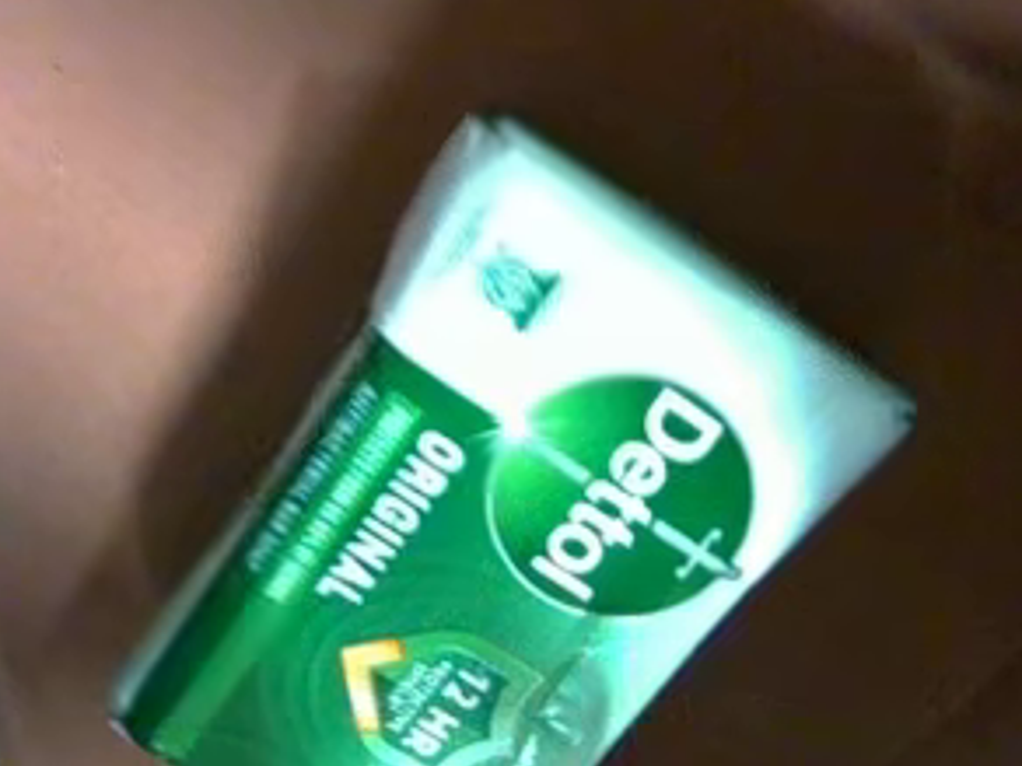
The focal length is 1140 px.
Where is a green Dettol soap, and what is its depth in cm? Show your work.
Location: (589, 435)
Opposite edges: (309, 422), (684, 661)
Size in pixels = sqrt((684 - 309)^2 + (661 - 422)^2) = 445 px
Physical size ≈ 4.9 cm
Distance = focal length * physical size / size in pixels = 1140 * 4.9 / 445 = 12.6 cm
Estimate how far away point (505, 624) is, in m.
0.126
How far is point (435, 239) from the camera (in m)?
0.116
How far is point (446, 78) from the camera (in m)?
0.135
